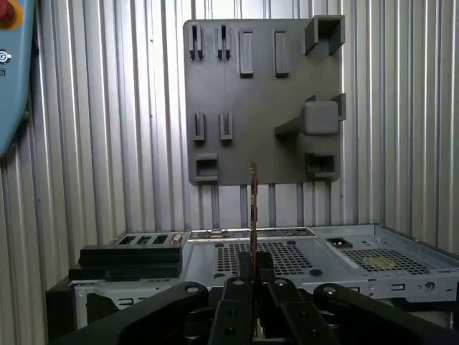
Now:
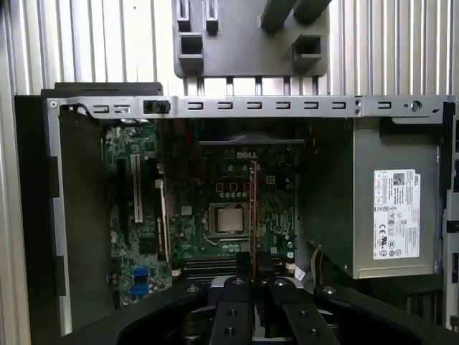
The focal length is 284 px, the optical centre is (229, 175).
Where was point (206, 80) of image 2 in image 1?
[220, 187]
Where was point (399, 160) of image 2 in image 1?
hidden
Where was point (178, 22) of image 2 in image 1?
[194, 141]
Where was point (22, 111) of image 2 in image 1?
[54, 306]
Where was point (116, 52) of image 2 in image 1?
[133, 163]
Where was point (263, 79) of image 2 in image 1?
[276, 185]
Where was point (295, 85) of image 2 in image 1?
[307, 190]
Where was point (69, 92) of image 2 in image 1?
[95, 273]
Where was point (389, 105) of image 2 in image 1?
[402, 287]
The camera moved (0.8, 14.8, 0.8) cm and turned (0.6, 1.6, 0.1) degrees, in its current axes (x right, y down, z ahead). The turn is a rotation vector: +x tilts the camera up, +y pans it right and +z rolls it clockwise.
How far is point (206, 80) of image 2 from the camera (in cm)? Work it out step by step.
Match in image 1: (220, 187)
Lens distortion: small
Corrected for the turn = (220, 187) rotated by (-0.6, -1.6, -0.1) degrees = (212, 190)
Disparity in y = 190 - 80 = 110 px
Pixels from centre = 190 - 175 = 15 px
Depth = (focal length * move down - pixels from centre * move ahead) / disparity = (284 * 14.8 - 15 * 0.8) / 110 = (4203.2 - 12) / 110 = 4191.2 / 110 = 38.1 cm
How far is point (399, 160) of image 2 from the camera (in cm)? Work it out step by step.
Match in image 1: hidden, so can't triangulate
Depth: about 24.1 cm
